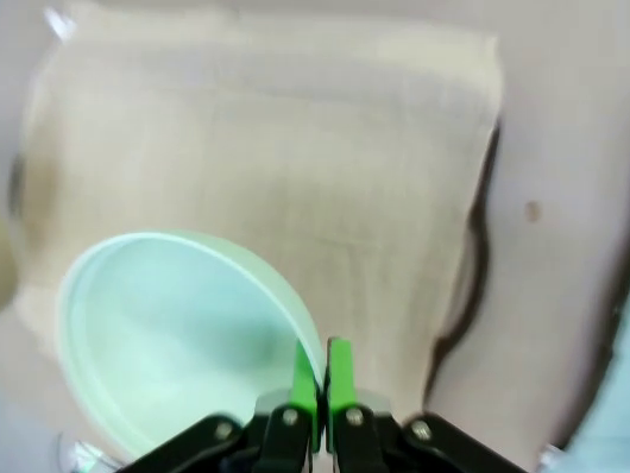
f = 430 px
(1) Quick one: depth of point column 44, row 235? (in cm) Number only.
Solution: 37
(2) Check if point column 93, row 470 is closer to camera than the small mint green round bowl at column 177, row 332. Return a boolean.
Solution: false
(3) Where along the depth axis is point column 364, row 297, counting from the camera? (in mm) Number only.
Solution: 322
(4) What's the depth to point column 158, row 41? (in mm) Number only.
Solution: 332
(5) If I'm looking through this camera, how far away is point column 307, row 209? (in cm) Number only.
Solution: 32
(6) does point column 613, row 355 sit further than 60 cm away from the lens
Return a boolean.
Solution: false
